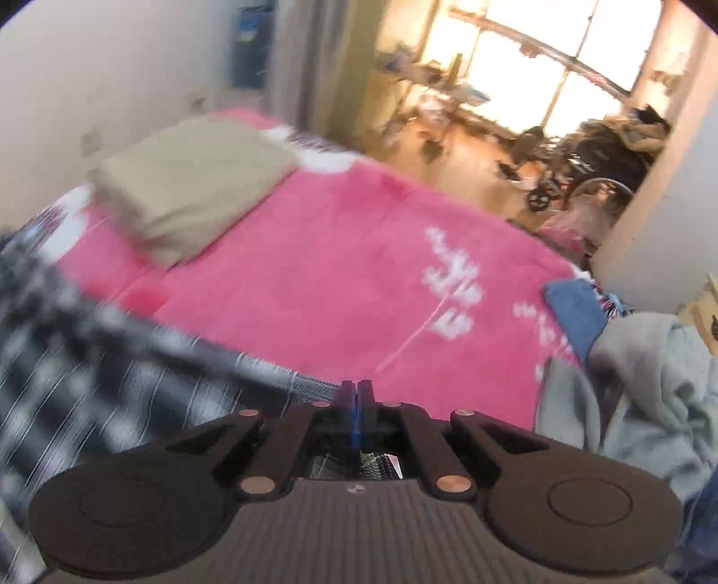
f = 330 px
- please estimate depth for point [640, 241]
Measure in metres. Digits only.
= 0.997
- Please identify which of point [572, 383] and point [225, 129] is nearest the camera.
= point [572, 383]
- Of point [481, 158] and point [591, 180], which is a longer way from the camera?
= point [481, 158]
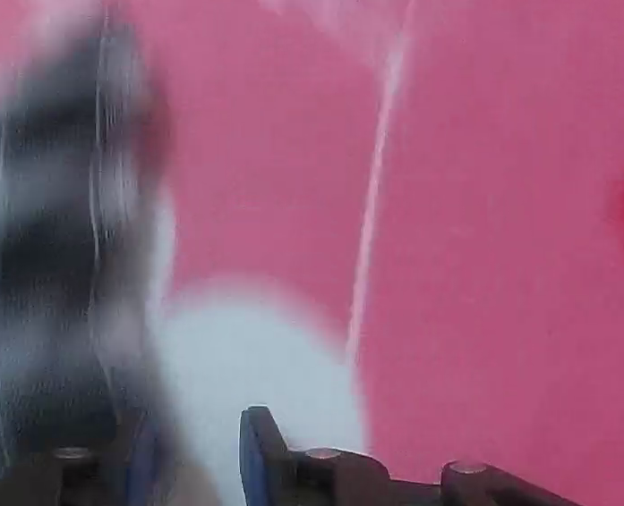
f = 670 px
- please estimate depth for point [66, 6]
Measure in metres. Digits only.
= 0.315
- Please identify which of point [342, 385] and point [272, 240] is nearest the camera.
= point [342, 385]
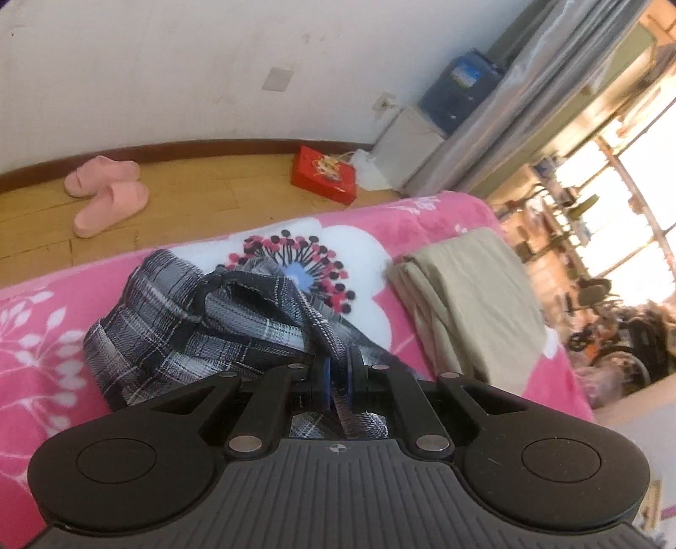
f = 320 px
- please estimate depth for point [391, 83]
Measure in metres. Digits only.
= 1.025
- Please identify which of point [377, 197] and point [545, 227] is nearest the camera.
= point [377, 197]
